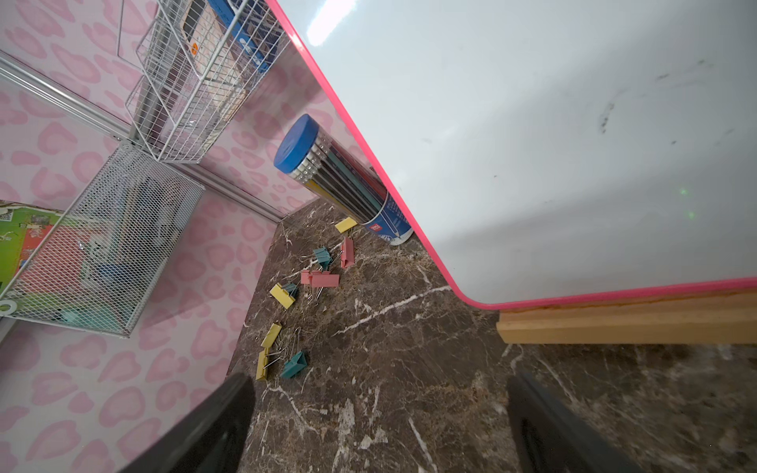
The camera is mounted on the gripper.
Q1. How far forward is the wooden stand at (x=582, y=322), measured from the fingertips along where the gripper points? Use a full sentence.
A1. Along where the gripper points, the separation between its tips and the wooden stand is 6.8 centimeters.

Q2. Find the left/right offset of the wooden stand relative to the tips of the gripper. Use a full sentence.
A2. Taken left-right from the claw, the wooden stand is located 13.1 centimeters to the right.

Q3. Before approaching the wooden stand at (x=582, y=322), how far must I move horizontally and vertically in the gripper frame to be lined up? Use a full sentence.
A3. To line the gripper up with the wooden stand at (x=582, y=322) in its own frame, it should move 13.1 centimeters to the right and 3.4 centimeters down.

